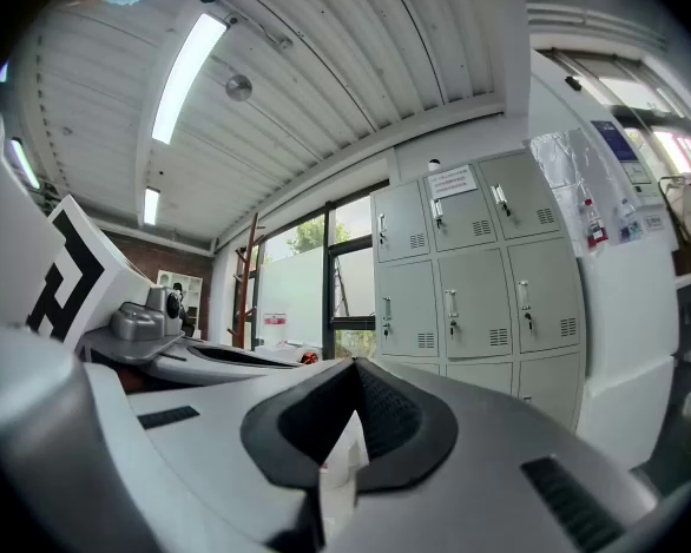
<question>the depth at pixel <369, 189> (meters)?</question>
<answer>1.942 m</answer>
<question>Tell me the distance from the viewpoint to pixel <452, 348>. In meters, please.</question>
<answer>0.627 m</answer>
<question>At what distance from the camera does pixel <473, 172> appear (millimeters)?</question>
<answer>660 mm</answer>
